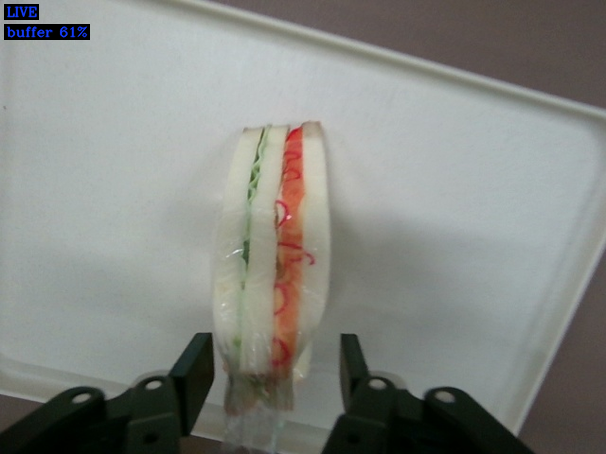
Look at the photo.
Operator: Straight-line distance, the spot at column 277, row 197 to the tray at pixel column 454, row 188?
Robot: Best guess: 121 millimeters.
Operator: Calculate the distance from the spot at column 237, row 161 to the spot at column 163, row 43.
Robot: approx 90 millimeters
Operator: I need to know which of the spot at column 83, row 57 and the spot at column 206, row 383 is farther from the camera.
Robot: The spot at column 83, row 57.
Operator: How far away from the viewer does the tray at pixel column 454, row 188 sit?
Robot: It's roughly 222 millimeters from the lens.
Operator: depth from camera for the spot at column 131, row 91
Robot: It's 210 millimeters away.
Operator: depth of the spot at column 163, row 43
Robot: It's 204 millimeters away.
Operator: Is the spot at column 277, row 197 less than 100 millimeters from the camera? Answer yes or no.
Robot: No.
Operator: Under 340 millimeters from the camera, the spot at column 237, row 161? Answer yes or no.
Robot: Yes.
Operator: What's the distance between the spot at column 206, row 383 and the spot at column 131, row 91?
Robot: They're about 167 millimeters apart.
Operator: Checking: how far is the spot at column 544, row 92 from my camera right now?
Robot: 207 millimeters or so.
